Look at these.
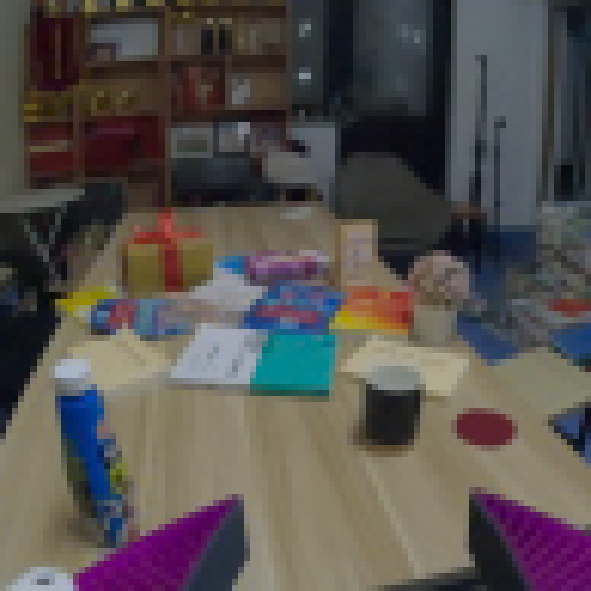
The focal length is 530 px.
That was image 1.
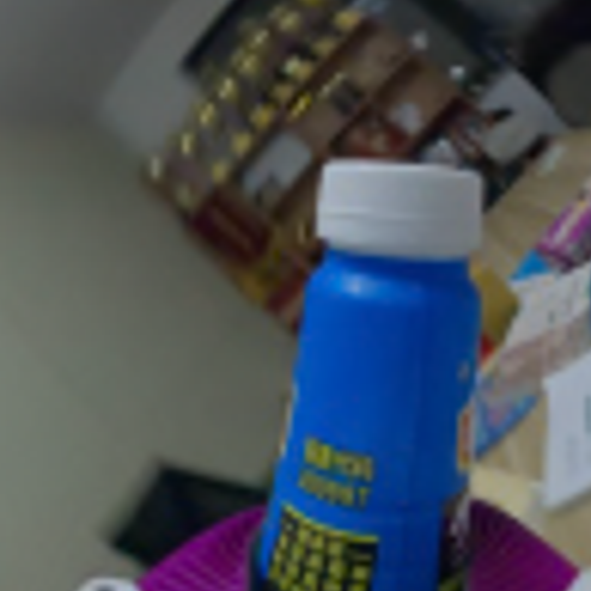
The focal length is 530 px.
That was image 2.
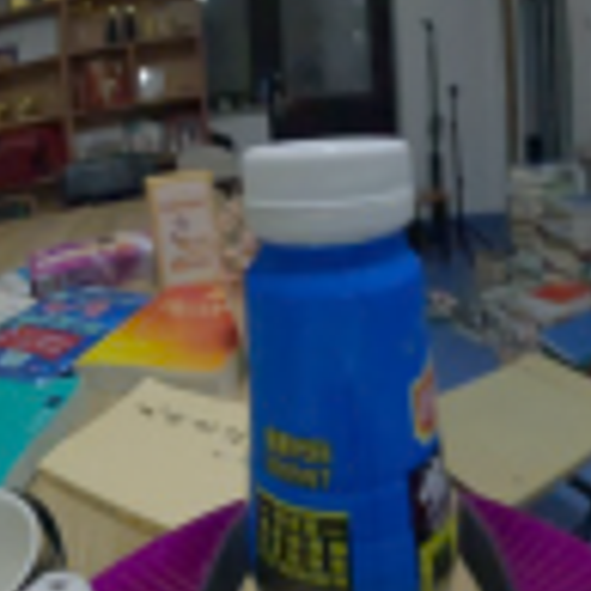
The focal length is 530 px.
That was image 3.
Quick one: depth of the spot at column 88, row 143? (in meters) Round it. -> Estimated at 3.0 meters.
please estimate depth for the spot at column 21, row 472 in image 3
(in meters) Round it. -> I'd estimate 0.3 meters.
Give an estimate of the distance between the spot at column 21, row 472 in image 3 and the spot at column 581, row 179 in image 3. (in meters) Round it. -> Approximately 2.5 meters.
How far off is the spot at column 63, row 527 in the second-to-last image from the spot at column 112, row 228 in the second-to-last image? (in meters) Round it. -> Straight line: 1.9 meters.
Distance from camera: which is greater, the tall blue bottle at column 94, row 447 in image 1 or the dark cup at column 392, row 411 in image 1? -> Farther: the dark cup
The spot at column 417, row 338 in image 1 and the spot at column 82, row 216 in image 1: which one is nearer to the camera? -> The spot at column 417, row 338 in image 1 is closer.
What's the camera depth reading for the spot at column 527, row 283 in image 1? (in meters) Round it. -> Depth: 2.7 meters.
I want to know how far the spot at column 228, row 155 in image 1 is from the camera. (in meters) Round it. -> About 3.4 meters.
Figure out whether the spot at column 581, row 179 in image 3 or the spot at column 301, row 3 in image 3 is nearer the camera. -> The spot at column 581, row 179 in image 3, it seems.
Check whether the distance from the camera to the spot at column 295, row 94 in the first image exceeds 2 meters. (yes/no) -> Yes.
